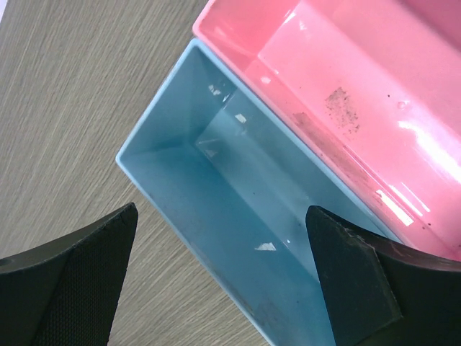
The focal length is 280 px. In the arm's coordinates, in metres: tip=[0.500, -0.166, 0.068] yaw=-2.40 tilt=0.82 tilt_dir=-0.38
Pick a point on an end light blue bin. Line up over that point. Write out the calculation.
End light blue bin: pixel (231, 178)
Spot straight below the gripper: (252, 192)
Error right in the picture ≈ -0.015 m
Error up in the picture ≈ 0.009 m
Picture right, in the arm's axes = (cos(yaw), sin(yaw)) = (cos(-2.40), sin(-2.40)) = (-0.737, -0.675)
Picture up, in the arm's axes = (-sin(yaw), cos(yaw)) = (0.675, -0.737)
Move = error right * picture right + error up * picture up = -0.015 * (-0.737, -0.675) + 0.009 * (0.675, -0.737) = (0.017, 0.003) m
New position = tip + move = (0.500, -0.166) + (0.017, 0.003) = (0.517, -0.163) m
Distance to move = sqrt(0.017^2 + 0.003^2) = 0.017 m
Lined up already (within 0.02 m)? 0.017 < 0.02, so yes
